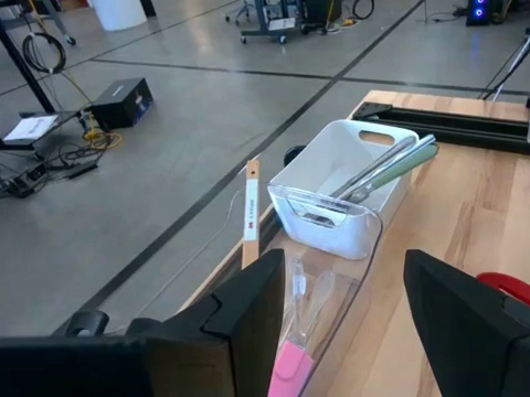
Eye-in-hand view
TCP to the wooden stick along tool axis:
9.0 inches.
the wooden stick lateral offset:
3.0 inches to the left.
